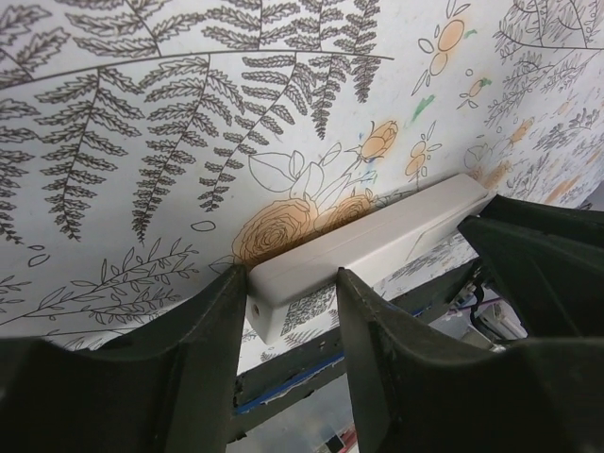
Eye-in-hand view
* **point <230, 205> depth:** 12.3 centimeters
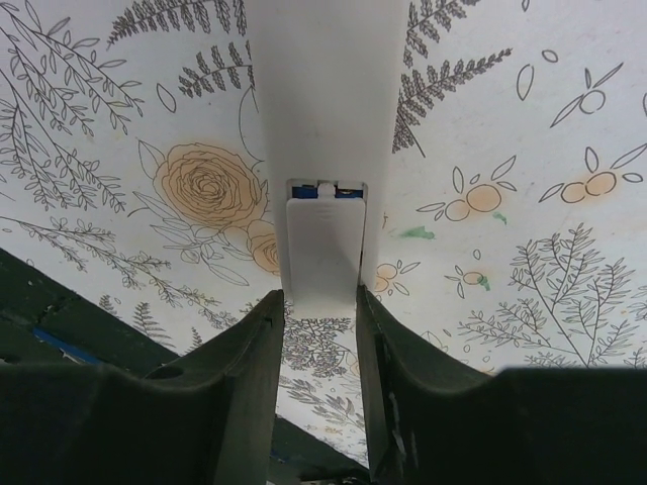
* **point <329, 119> depth:** 10.0 centimeters
